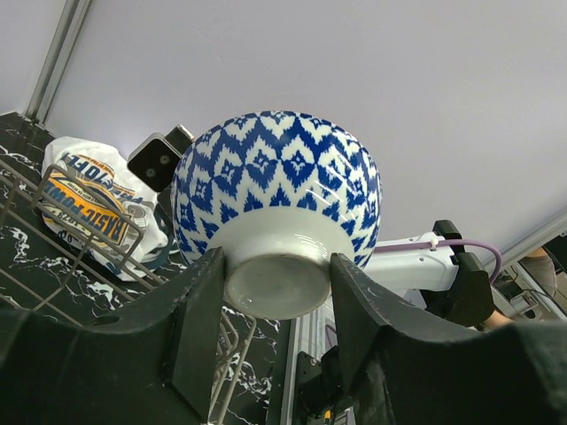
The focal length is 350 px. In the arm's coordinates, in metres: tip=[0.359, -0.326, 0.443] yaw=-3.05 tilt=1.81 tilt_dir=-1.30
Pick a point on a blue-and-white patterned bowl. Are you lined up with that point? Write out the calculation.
Blue-and-white patterned bowl: pixel (278, 188)
Going straight down, the gripper lands at: (280, 260)
Gap right in the image ~ -0.017 m
Gap up in the image ~ 0.013 m
Image right, in the arm's axes = (cos(yaw), sin(yaw)) = (cos(-3.05), sin(-3.05)) = (-0.996, -0.091)
Image up, in the arm's axes = (-sin(yaw), cos(yaw)) = (0.091, -0.996)
Move = gap right * image right + gap up * image up = -0.017 * (-0.996, -0.091) + 0.013 * (0.091, -0.996) = (0.018, -0.011) m
Target = tip + move = (0.359, -0.326) + (0.018, -0.011) = (0.377, -0.337) m
Distance to move = sqrt(0.018**2 + (-0.011)**2) = 0.021 m
Lined up (within 0.02 m)? 0.021 >= 0.02, so no
